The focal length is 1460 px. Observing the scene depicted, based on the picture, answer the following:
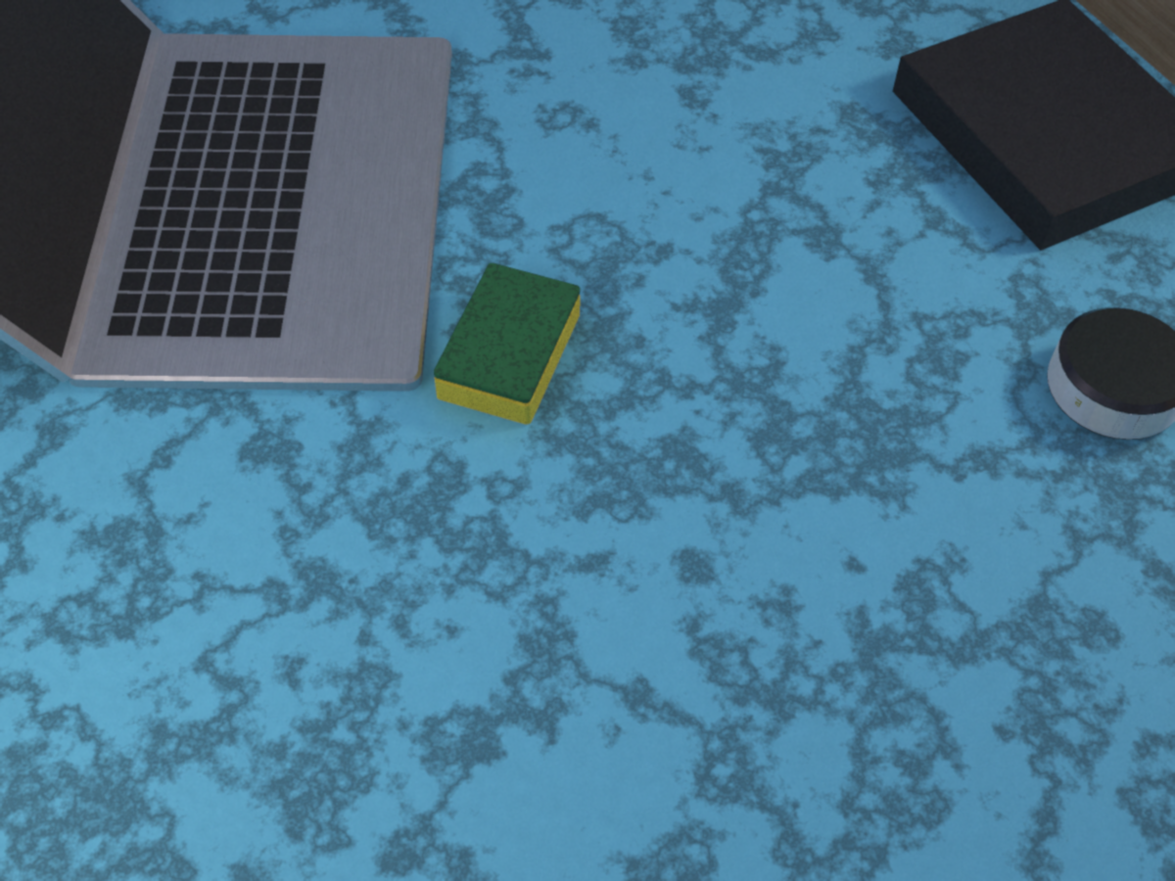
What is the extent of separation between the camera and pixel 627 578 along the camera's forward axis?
852 millimetres

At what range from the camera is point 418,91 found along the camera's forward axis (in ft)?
3.522

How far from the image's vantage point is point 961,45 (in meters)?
1.075

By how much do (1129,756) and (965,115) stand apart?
0.467m

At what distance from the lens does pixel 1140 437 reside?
2.976ft

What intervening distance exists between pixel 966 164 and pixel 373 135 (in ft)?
1.394

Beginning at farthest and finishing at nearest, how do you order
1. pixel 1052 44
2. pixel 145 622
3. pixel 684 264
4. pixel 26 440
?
pixel 1052 44, pixel 684 264, pixel 26 440, pixel 145 622

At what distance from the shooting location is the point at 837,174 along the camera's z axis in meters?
1.046

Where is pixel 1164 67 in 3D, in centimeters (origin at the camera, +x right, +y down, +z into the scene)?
(53.9, -34.9, 136.4)

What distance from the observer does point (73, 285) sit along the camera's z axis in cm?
94.4

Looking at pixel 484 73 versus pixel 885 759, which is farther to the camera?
pixel 484 73

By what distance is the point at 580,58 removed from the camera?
1.115m

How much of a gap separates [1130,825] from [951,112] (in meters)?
0.513

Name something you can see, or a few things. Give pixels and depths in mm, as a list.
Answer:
- can (1115, 373): 900 mm

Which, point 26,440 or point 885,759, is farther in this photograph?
point 26,440

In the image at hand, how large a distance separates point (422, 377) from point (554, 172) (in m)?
0.204

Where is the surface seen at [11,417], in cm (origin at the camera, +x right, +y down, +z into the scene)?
(-36.0, -1.4, 91.4)

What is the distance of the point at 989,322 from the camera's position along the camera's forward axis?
968 millimetres
